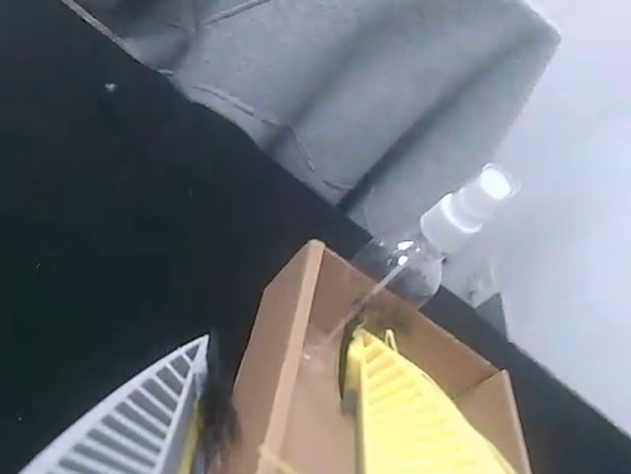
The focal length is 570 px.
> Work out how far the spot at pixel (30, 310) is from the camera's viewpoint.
235 mm
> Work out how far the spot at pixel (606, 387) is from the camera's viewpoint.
1020 mm
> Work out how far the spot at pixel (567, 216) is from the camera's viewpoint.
1319 mm
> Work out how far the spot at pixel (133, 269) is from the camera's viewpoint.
286 mm
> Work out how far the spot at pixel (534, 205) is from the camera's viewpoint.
1444 mm
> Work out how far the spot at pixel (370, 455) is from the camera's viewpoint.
95 mm
